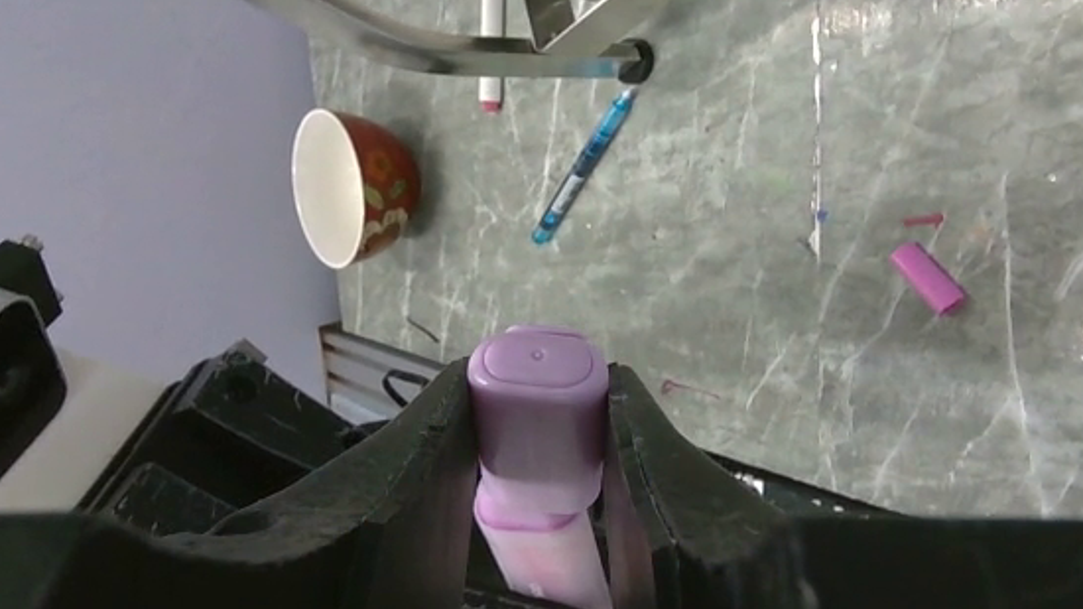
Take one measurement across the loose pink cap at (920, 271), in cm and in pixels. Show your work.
Actual size: about 3.2 cm
Endpoints: (898, 247), (956, 309)
Size in the image = sqrt((956 - 898)^2 + (309 - 247)^2) = 85 px
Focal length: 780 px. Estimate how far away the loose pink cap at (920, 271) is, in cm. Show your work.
Depth = focal length * actual size / size in the image = 780 * 3.2 / 85 = 29.4 cm
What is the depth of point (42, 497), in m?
0.174
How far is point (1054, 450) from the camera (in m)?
0.286
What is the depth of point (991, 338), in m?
0.296
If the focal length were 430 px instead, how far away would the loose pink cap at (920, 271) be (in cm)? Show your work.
Depth = focal length * actual size / size in the image = 430 * 3.2 / 85 = 16.2 cm
